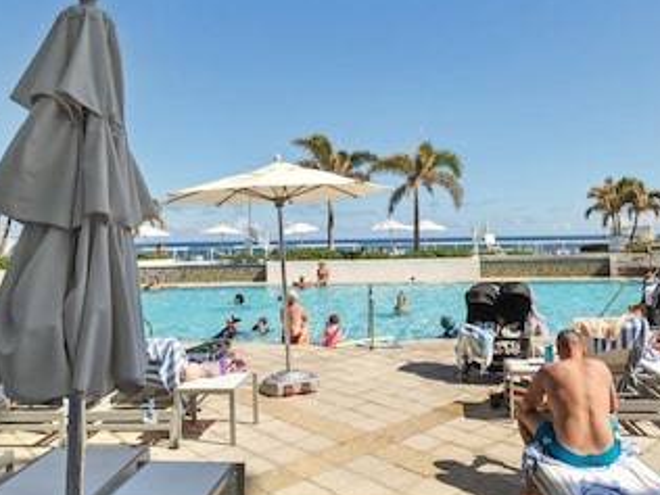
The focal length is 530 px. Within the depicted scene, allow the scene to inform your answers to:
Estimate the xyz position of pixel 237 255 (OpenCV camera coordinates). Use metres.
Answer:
(-4.04, 0.35, 24.84)

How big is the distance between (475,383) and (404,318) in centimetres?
794

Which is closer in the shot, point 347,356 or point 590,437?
point 590,437

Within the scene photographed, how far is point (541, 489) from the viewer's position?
294cm

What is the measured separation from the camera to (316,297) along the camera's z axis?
698 inches

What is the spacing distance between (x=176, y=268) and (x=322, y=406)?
1837 centimetres

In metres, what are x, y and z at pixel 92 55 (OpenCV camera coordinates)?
(-0.82, -0.68, 1.96)

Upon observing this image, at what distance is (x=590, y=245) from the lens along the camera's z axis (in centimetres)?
2664

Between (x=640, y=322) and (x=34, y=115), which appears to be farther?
(x=640, y=322)

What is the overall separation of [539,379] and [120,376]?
248 centimetres

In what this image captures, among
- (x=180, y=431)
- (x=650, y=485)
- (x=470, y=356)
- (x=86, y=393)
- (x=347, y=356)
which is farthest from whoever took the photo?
(x=347, y=356)

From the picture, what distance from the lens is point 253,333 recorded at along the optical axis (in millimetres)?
11869

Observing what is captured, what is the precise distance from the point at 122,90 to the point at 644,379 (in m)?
5.42

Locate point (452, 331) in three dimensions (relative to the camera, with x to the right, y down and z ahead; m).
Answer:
(2.41, 1.60, 9.99)

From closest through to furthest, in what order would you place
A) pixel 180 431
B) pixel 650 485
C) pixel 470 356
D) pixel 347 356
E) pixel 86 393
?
pixel 86 393, pixel 650 485, pixel 180 431, pixel 470 356, pixel 347 356

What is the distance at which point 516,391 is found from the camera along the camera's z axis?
201 inches

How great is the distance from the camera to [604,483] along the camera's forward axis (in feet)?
8.99

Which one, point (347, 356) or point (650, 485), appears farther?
point (347, 356)

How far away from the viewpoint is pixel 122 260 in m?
2.04

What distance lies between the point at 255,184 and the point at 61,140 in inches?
153

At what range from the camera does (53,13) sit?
2071 millimetres

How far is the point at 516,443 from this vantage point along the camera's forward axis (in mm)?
4340

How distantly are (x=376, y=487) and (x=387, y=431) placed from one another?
1.08 meters
